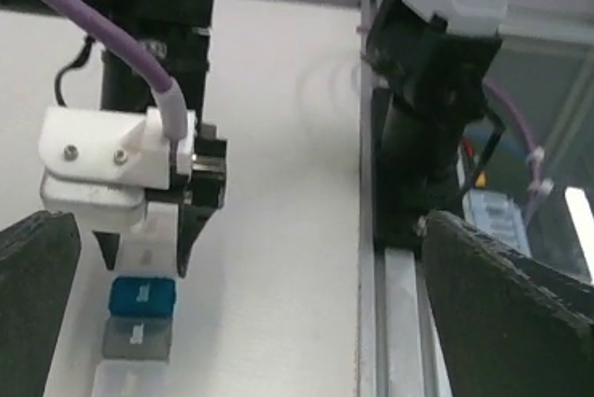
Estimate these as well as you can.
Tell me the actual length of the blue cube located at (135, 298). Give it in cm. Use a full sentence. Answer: The actual length of the blue cube located at (135, 298) is close to 3.9 cm.
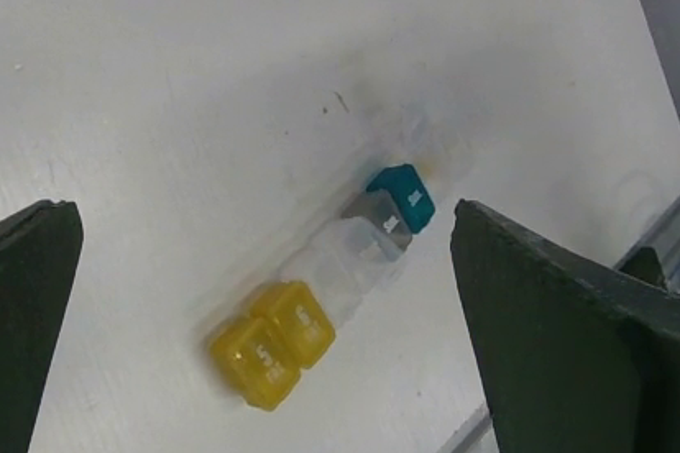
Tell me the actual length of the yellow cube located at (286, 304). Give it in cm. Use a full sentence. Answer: The actual length of the yellow cube located at (286, 304) is close to 4.4 cm.
